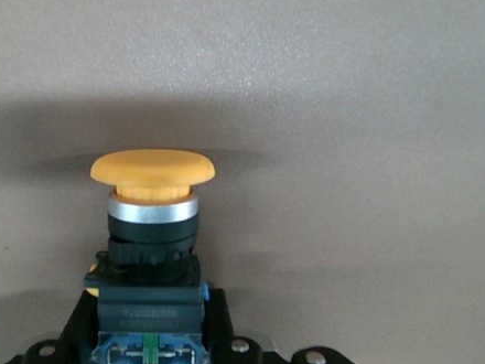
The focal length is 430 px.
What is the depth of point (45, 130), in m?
0.152
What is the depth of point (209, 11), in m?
0.147
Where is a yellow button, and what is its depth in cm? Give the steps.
Location: (146, 175)
Endpoints: (92, 176), (212, 176)
Span in pixels = 212 − 92 = 120 px
True span ≈ 3.9 cm
Depth = focal length × true span ÷ span in pixels = 430 × 3.9 ÷ 120 = 14.0 cm
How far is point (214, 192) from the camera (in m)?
0.156
